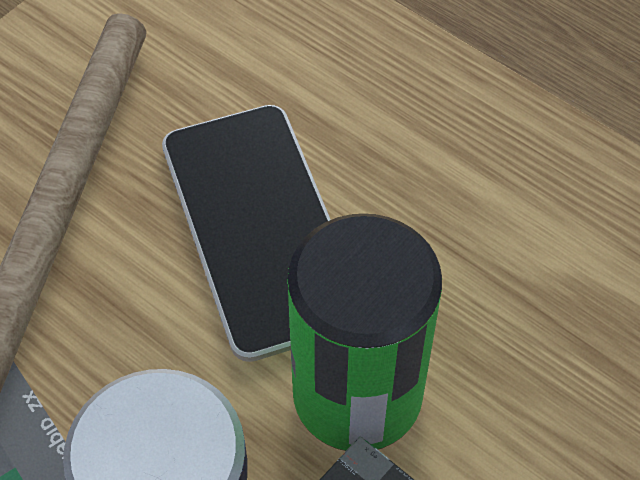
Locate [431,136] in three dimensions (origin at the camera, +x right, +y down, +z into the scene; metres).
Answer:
(0.065, -0.060, 0.699)

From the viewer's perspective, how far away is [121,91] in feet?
2.294

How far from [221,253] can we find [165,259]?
0.032 metres

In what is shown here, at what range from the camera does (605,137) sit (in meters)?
0.699

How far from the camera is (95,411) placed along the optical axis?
0.569m

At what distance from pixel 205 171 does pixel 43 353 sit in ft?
0.447

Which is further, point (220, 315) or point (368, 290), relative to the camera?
point (220, 315)

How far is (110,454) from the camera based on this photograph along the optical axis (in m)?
0.557

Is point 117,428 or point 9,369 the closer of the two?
point 117,428

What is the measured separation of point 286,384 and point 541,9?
1.510 meters

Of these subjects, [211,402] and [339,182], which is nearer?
[211,402]

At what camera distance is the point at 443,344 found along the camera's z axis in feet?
2.058

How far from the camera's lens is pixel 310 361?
528 millimetres

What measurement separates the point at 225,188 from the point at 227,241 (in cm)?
3.5

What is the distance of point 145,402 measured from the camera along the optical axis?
1.874 feet

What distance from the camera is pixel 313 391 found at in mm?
551

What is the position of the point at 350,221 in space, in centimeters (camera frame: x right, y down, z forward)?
(1.3, -0.8, 52.2)
